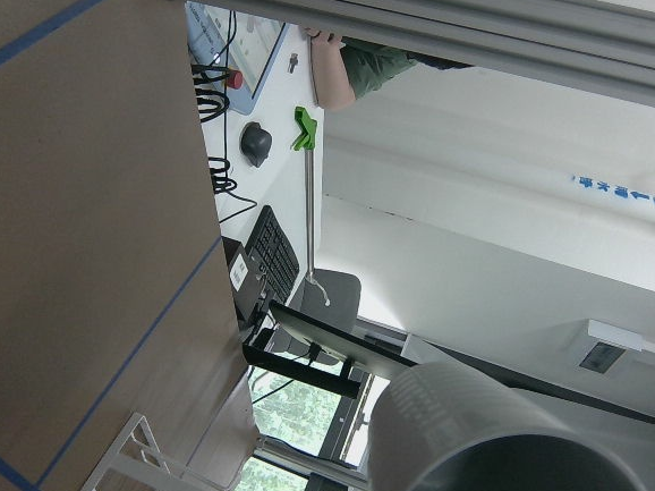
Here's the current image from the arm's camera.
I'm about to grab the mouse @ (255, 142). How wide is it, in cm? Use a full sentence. From the image, the width of the mouse @ (255, 142) is estimated at 7.0 cm.
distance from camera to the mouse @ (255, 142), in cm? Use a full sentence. From the viewpoint of this photo, the mouse @ (255, 142) is 100.8 cm away.
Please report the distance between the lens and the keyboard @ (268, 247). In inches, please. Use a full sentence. The keyboard @ (268, 247) appears at a camera distance of 50.1 in.
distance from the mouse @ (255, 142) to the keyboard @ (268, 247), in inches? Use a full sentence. Between the mouse @ (255, 142) and the keyboard @ (268, 247), the distance is 13.1 in.
